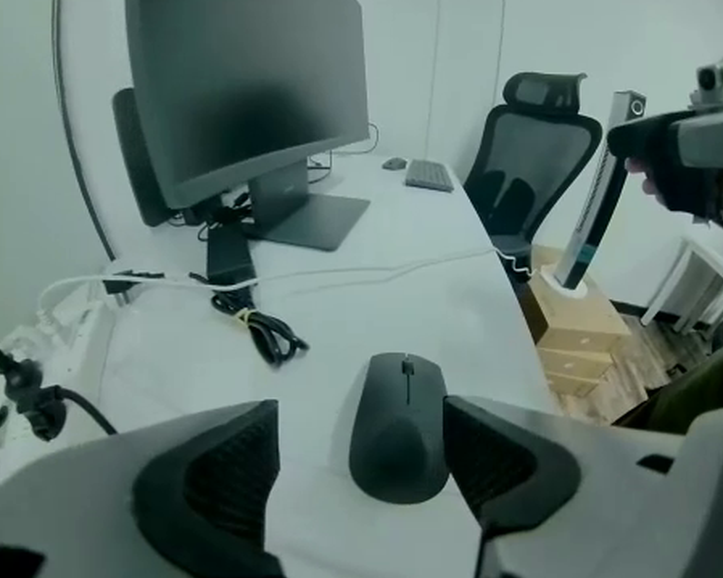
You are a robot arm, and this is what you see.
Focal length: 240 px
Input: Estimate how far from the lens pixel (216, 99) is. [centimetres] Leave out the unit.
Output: 13.5
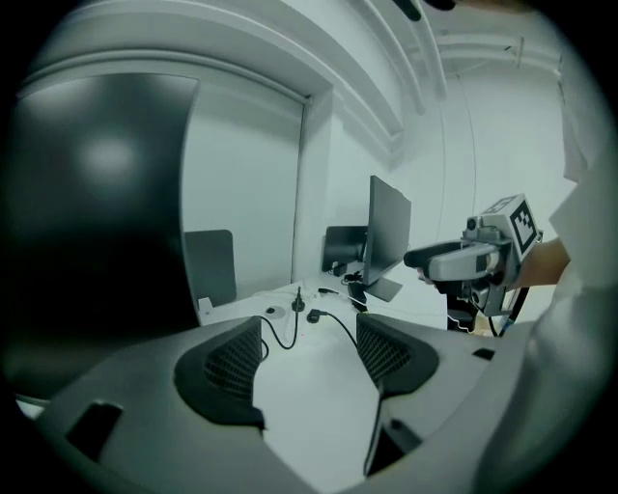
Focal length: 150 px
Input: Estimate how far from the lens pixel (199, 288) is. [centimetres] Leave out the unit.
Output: 34.2
